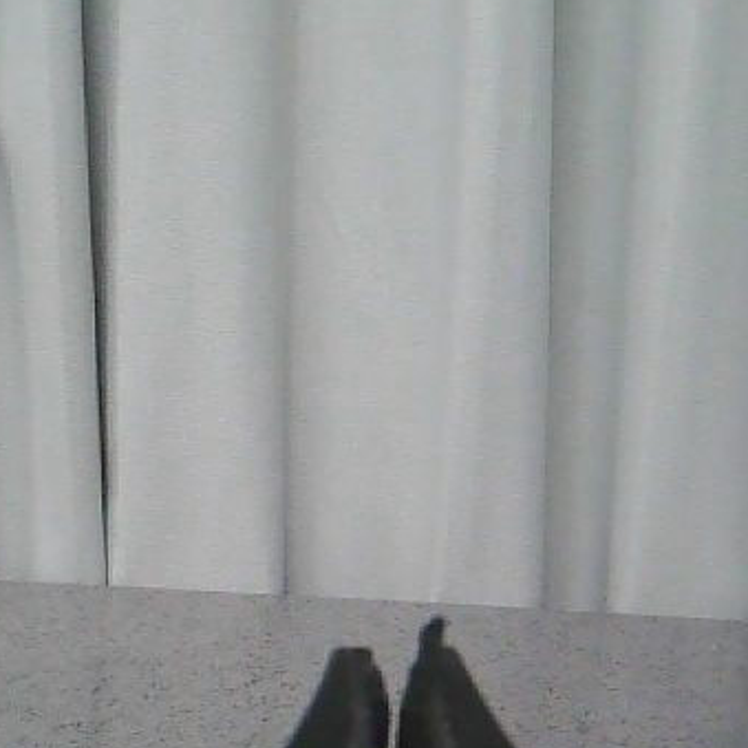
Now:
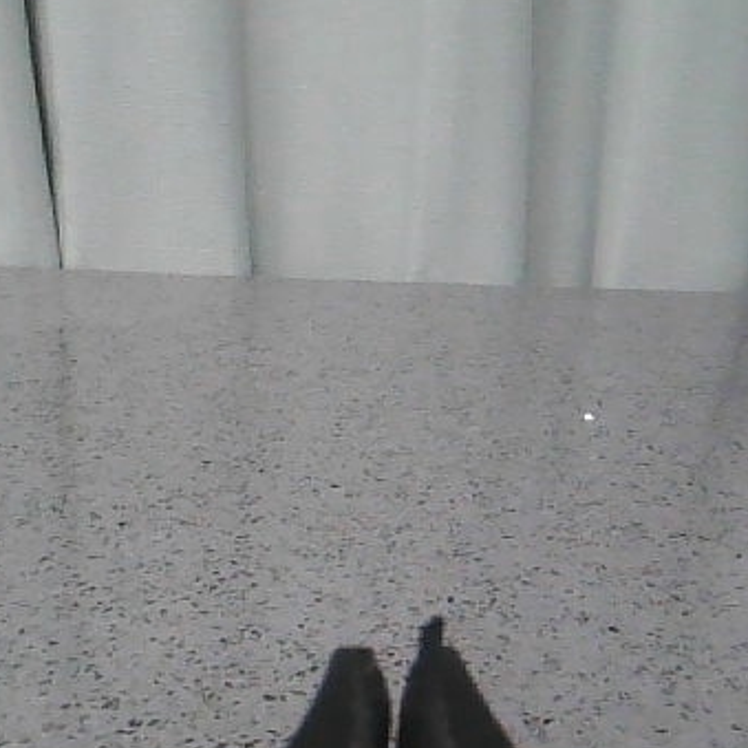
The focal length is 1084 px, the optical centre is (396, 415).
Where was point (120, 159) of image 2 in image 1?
[169, 488]
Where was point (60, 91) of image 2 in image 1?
[121, 429]
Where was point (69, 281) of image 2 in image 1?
[113, 599]
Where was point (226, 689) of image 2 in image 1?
out of view
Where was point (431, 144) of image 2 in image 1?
[455, 479]
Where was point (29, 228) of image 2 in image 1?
[80, 547]
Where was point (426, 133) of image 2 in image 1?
[451, 470]
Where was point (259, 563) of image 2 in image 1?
out of view
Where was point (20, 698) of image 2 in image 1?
out of view
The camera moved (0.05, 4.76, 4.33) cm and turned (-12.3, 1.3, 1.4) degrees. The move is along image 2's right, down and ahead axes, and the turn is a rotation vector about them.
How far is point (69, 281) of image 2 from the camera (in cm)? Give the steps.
Match in image 1: (113, 599)
Lens distortion: small
With the camera's turn undone = (113, 599) rotated by (12.3, -1.3, -1.4) degrees = (92, 372)
Shift in y = 372 - 281 = 91 px
Pixels from centre = 372 - 415 = -43 px
Depth = (focal length * move down - pixels from centre * move ahead) / shift = (1084 * 4.76 - (-43) * 4.33) / 91 = (5159.84 - (-186.19)) / 91 = 5346.03 / 91 = 58.7 cm
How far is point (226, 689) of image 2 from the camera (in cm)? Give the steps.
Match in image 1: out of view, so can't triangulate
Depth: about 26.8 cm
